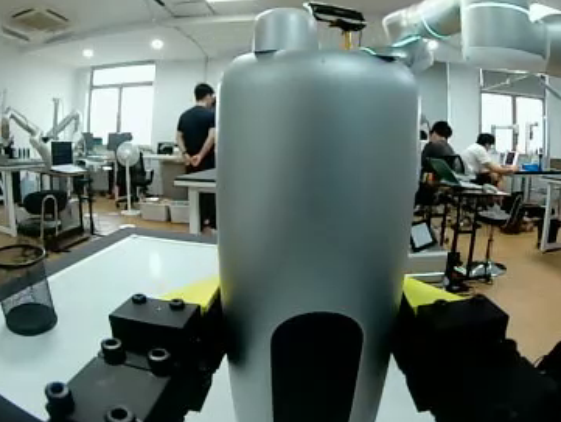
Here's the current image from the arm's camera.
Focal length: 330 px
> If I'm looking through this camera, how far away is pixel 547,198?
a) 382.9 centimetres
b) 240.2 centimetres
b)
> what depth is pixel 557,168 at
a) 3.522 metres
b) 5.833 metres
a)
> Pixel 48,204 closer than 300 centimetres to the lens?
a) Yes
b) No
a)
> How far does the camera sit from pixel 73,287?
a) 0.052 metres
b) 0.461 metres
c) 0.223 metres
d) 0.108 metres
b)
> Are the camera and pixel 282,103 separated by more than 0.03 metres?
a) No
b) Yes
b)
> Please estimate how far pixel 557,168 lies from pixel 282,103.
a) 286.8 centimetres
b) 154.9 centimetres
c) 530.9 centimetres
c)
